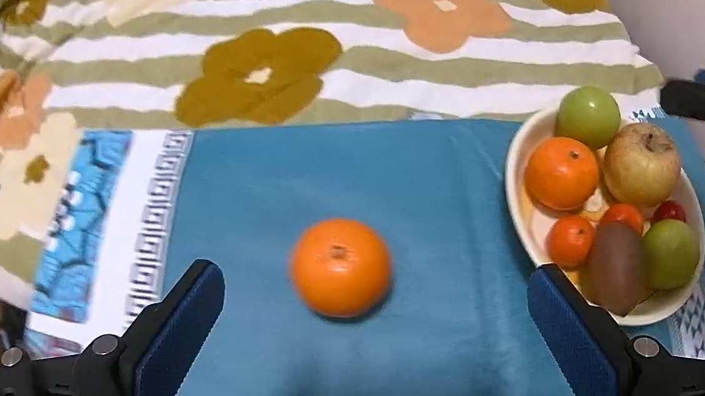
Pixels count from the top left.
- Estimate, in the real 3D scene, the distance from the kiwi located at (616, 261) to the flowered quilt located at (305, 19). Answer in meters. Answer in JSON.
- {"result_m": 0.658}
- i need the depth for the orange located at (340, 261)
Answer in meters. Answer in JSON.
- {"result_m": 0.205}
- To pick up the orange located at (340, 261), how wide is it across in meters? Answer in JSON.
- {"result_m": 0.059}
